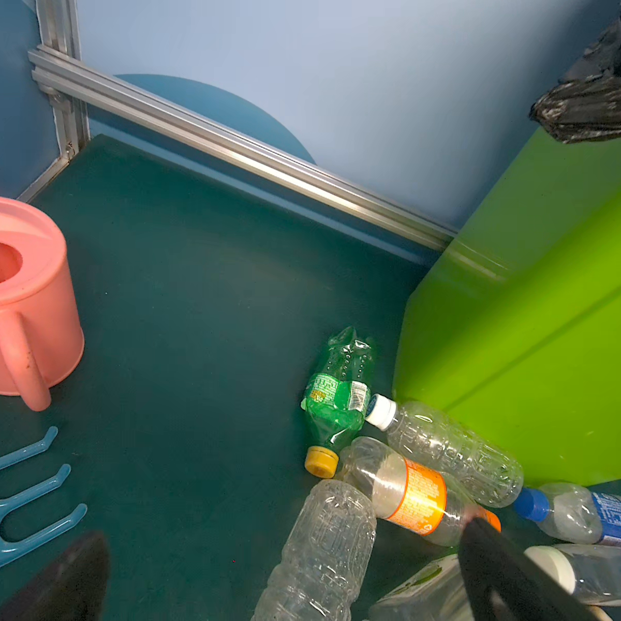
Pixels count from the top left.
### If the wrist rolled 180 degrees so the camera is upside down, would the blue-capped bottle at column 580, row 516 show up to the left or right of the crushed green bottle at column 335, row 402? Answer in JSON.
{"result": "left"}

### A horizontal line sweeps down the photo from the top edge. Which of the crushed green bottle at column 335, row 402 or the white cap at column 549, row 557 does it touch first? Answer in JSON.
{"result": "the crushed green bottle"}

### If a robot told to pick up whichever of the white cap at column 549, row 557 or the crushed green bottle at column 335, row 402 is on the left grabbed the wrong one, which did it grab? Answer in JSON.
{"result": "the white cap"}

### Would cropping away the left half of the photo leave the white cap at column 549, row 557 in it? Answer in JSON.
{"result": "yes"}

